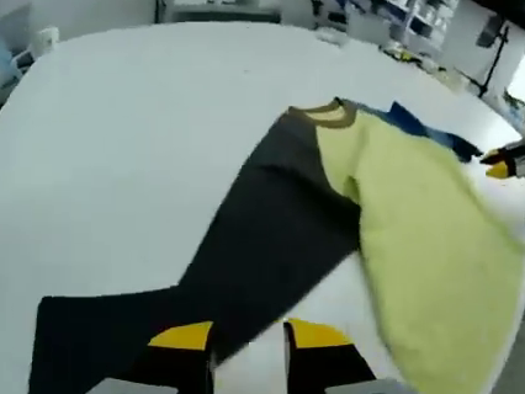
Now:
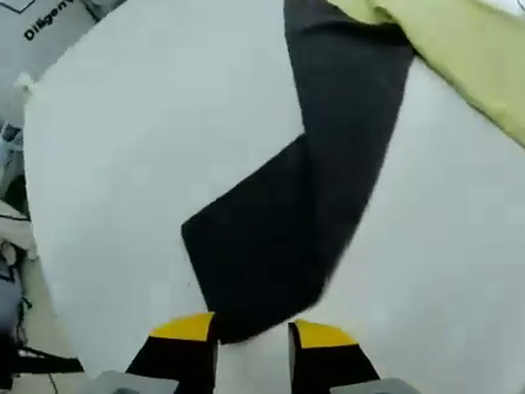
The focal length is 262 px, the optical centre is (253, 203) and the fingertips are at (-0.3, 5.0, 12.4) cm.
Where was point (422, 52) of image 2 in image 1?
[364, 250]
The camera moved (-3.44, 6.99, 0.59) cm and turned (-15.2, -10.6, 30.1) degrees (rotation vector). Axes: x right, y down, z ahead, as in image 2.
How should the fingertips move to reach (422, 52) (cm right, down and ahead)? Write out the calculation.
Same point in image 1: (364, 250)
Lens distortion: too large to triangulate
Depth ≈ 18.1 cm
Right of the camera ≈ 16.1 cm
Down from the camera ≈ -14.5 cm
Offset = (right, down, depth) - fingertips = (16.1, -14.5, 18.1) - (-0.3, 5.0, 12.4) = (16.4, -19.5, 5.7) cm
Between the fingers? no
